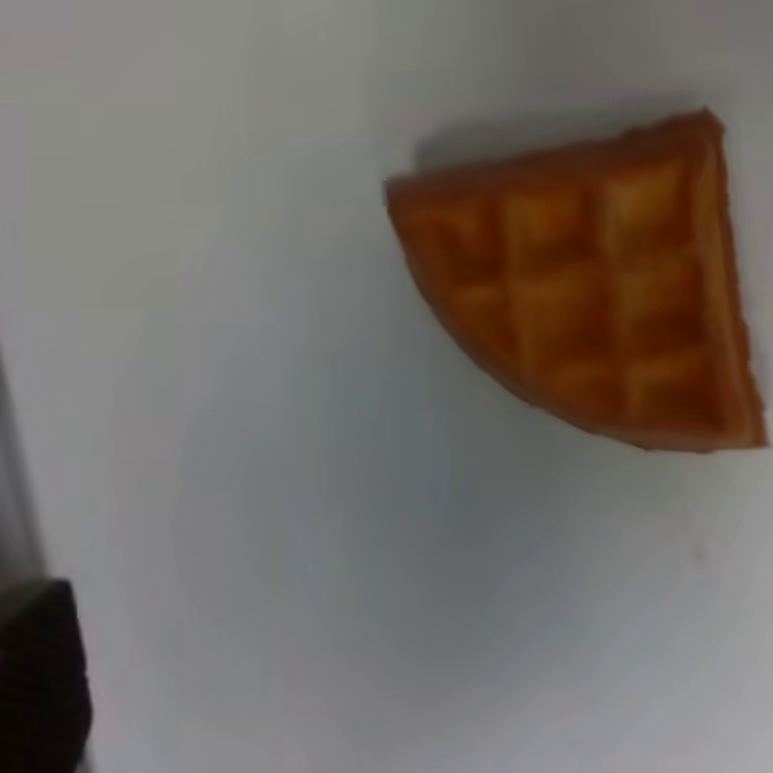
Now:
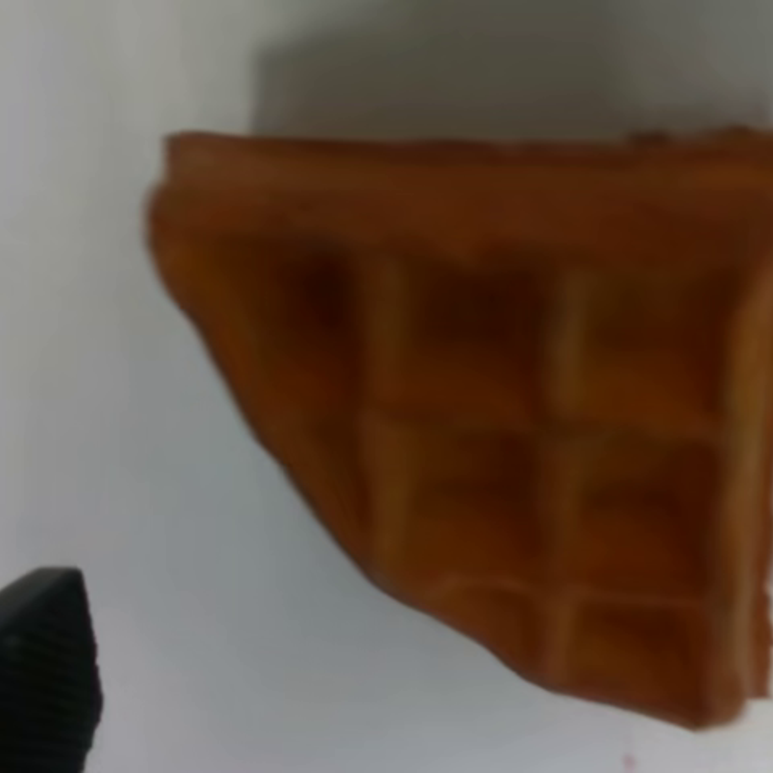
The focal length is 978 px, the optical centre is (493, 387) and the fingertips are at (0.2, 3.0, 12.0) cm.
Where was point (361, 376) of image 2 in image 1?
[504, 259]
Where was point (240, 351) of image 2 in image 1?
[439, 263]
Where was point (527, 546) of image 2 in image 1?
[604, 345]
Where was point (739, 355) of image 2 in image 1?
[697, 208]
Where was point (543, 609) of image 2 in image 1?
[618, 379]
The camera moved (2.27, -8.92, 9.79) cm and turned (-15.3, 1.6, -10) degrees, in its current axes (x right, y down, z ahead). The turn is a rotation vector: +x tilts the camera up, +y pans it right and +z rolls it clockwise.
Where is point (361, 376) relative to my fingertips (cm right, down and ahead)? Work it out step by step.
Same point in image 1: (504, 259)
Lens distortion: small
Corrected for the turn = (504, 259) rotated by (15.3, -1.6, 10) degrees = (524, -20)
Parallax in y = -20 - 376 = -396 px
Pixels from centre = -20 - 387 = -407 px
Depth = (focal length * move down - pixels from centre * move ahead) / parallax = (978 * (-8.92) - (-407) * 9.79) / (-396) = (-8723.76 - (-3984.53)) / (-396) = -4739.23 / (-396) = 12.0 cm
Right of the camera = (x - centre x) * depth / focal length = (361 - 493) * 12.0 / 978 = -1.6 cm
Down from the camera = (y - centre y) * depth / focal length = (376 - 387) * 12.0 / 978 = -0.1 cm
Offset = (right, down, depth) - fingertips = (-1.6, -0.1, 12.0) - (0.2, 3.0, 12.0) = (-1.8, -3.1, 0.0) cm
Is that point where the fingertips would close? no
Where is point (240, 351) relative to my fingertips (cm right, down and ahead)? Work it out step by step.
Same point in image 1: (439, 263)
Lens distortion: small
Corrected for the turn = (439, 263) rotated by (15.3, -1.6, 10) degrees = (455, -29)
Parallax in y = -29 - 351 = -380 px
Pixels from centre = -29 - 387 = -416 px
Depth = (focal length * move down - pixels from centre * move ahead) / parallax = (978 * (-8.92) - (-416) * 9.79) / (-380) = (-8723.76 - (-4072.64)) / (-380) = -4651.12 / (-380) = 12.2 cm
Right of the camera = (x - centre x) * depth / focal length = (240 - 493) * 12.2 / 978 = -3.2 cm
Down from the camera = (y - centre y) * depth / focal length = (351 - 387) * 12.2 / 978 = -0.4 cm
Offset = (right, down, depth) - fingertips = (-3.2, -0.4, 12.2) - (0.2, 3.0, 12.0) = (-3.4, -3.4, 0.2) cm
Is that point where the fingertips would close? no
